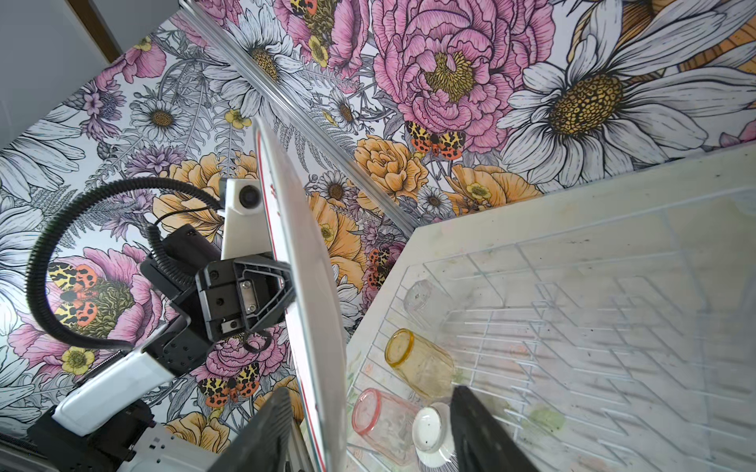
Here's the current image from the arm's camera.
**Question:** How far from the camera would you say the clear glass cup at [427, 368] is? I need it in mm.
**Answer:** 412

